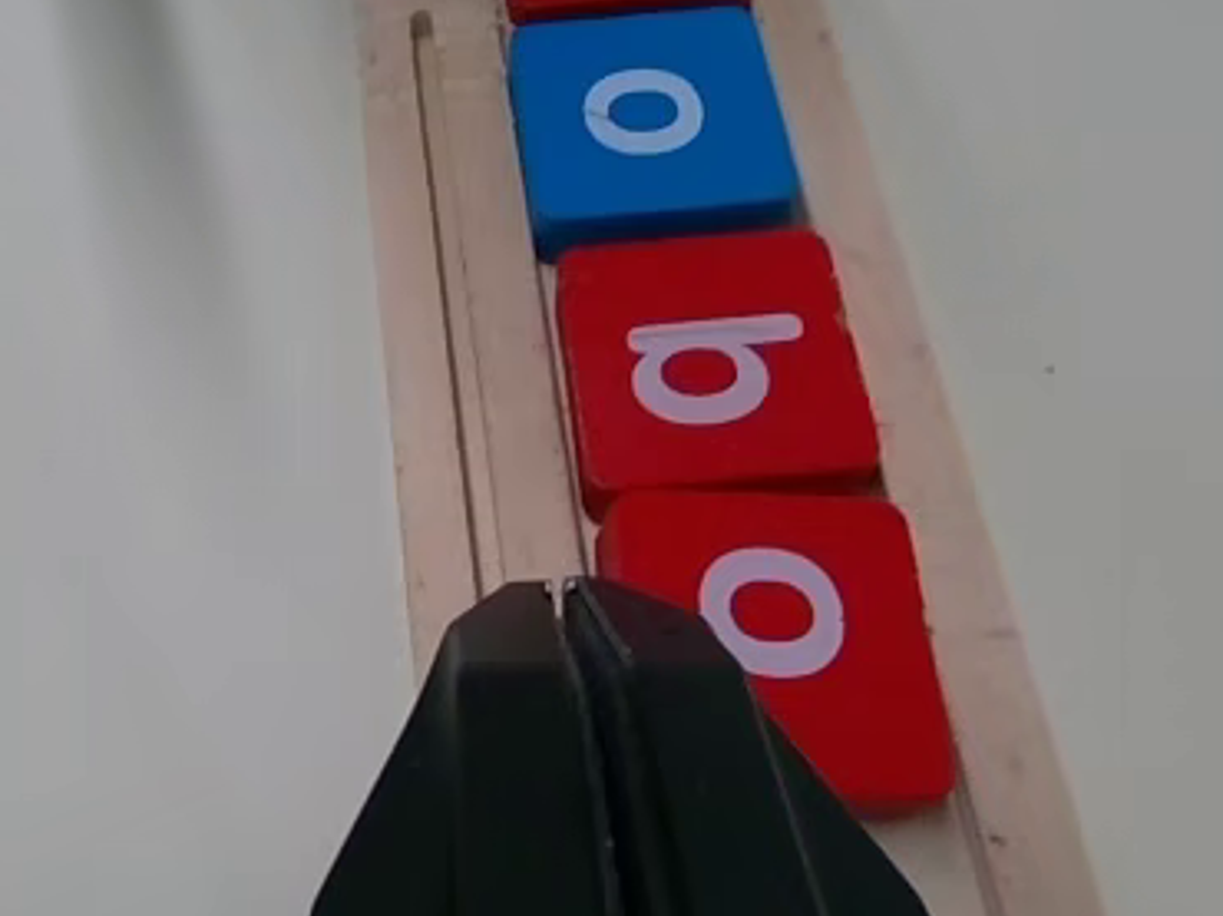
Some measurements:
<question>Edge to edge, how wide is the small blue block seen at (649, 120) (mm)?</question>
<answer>32 millimeters wide.</answer>
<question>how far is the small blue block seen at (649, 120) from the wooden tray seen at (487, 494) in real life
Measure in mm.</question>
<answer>I'd say 51 millimeters.</answer>
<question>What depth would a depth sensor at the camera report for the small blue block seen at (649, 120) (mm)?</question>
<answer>Maybe 158 millimeters.</answer>
